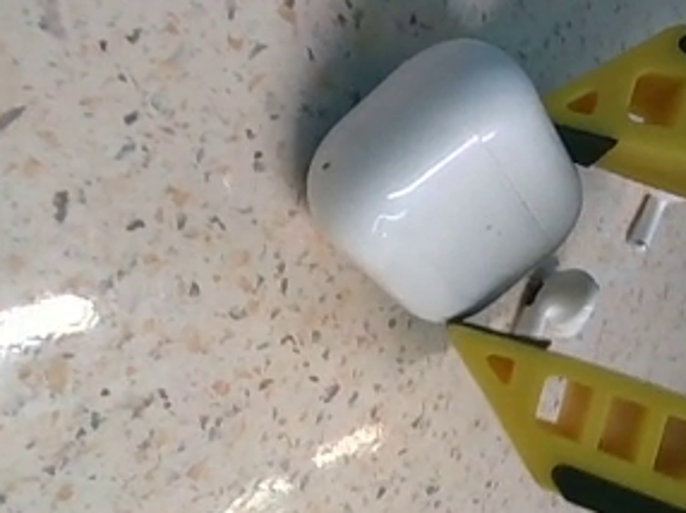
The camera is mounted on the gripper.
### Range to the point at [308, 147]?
Roughly 16.4 centimeters.

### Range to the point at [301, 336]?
Roughly 17.7 centimeters.

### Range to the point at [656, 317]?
Roughly 33.5 centimeters.

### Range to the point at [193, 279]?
Roughly 15.2 centimeters.

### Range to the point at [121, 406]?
Roughly 14.9 centimeters.

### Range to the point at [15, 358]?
Roughly 13.3 centimeters.

